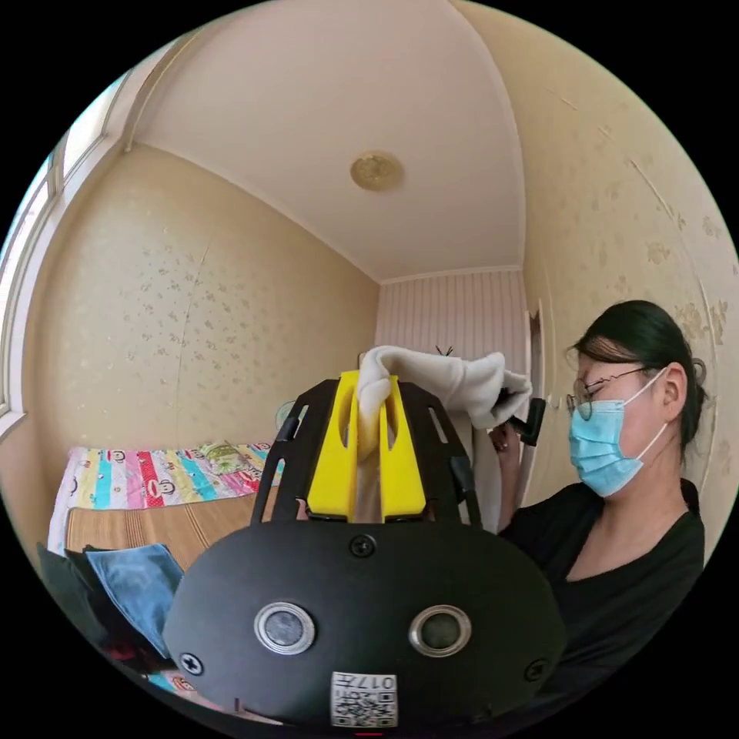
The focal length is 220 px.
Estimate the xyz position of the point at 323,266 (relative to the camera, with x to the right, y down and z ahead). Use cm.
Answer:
(-72.6, -160.3, 286.3)

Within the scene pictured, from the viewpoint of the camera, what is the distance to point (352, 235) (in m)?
2.678

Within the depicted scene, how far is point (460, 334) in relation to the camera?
323.3 centimetres

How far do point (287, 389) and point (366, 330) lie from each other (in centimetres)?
179.1

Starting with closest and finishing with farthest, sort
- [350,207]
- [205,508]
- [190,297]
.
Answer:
[205,508], [190,297], [350,207]

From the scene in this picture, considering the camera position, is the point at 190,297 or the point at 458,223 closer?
the point at 190,297

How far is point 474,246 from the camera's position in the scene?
253.7cm

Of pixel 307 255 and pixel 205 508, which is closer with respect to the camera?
pixel 205 508

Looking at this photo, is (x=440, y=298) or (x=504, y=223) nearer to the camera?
(x=504, y=223)

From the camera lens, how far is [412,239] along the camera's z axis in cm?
261.6

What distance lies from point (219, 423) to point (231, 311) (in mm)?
1165

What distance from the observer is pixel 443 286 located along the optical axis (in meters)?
3.413

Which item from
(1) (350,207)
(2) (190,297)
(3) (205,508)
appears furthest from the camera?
(1) (350,207)

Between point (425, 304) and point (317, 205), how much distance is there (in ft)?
7.527

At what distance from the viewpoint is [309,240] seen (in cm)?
259.7

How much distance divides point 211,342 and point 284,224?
174.1cm

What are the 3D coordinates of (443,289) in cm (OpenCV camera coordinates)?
(118.7, -150.4, 340.9)

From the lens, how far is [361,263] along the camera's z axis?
337.3 cm

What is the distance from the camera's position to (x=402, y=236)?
2.595 m

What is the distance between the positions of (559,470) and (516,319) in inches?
98.60

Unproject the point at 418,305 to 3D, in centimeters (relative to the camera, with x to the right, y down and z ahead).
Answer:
(77.2, -125.7, 360.9)

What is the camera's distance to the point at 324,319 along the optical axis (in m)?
2.995

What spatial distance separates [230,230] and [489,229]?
302.2 centimetres
